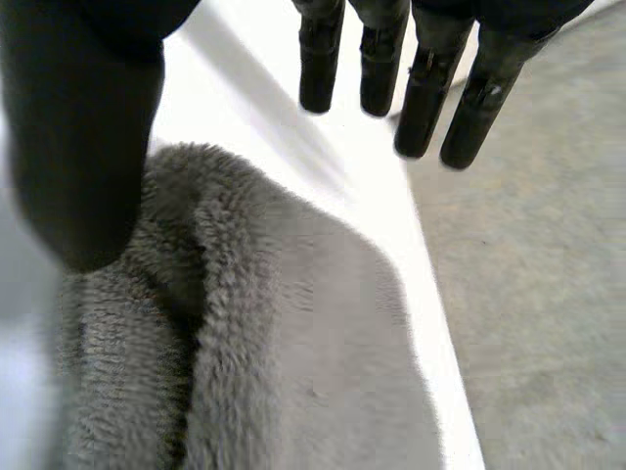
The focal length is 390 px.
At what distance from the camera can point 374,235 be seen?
0.539 meters

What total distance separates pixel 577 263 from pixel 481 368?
0.217 m

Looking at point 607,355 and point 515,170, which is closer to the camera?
point 607,355

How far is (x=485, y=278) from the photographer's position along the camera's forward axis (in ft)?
2.130

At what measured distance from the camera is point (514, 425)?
552mm

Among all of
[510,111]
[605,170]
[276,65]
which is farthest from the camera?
[510,111]

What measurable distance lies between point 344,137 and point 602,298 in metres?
0.439

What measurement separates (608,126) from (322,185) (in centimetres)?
51.0

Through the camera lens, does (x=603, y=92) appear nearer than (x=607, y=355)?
No

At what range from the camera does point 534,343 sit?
1.889 ft

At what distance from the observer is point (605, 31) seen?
2.258 feet

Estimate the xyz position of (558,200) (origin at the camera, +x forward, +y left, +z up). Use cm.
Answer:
(63.1, -41.0, 5.2)

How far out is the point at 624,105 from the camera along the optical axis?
2.056 ft

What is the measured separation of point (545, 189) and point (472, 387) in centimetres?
35.0

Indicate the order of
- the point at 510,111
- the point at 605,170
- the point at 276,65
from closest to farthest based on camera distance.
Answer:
the point at 276,65 → the point at 605,170 → the point at 510,111

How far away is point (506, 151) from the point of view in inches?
28.00

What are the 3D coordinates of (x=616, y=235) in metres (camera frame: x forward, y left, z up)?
(0.567, -0.457, -0.006)

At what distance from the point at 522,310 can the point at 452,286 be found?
4.59 inches

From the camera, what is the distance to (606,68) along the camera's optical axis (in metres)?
0.664

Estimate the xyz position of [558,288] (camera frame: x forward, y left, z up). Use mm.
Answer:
(585, -380, -87)

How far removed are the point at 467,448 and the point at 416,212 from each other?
1.321ft

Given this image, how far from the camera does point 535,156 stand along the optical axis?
678mm

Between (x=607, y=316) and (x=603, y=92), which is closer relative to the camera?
(x=607, y=316)
